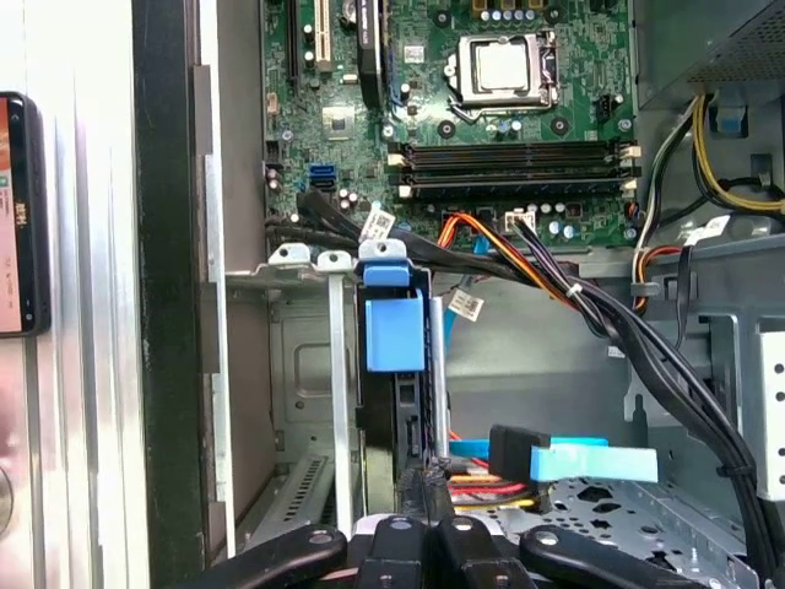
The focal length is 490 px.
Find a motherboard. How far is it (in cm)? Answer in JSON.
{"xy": [418, 109], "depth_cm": 31.9}
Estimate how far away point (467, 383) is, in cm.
33.3
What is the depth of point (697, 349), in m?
0.322
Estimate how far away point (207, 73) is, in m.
0.168
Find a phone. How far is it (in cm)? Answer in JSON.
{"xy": [26, 315], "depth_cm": 32.5}
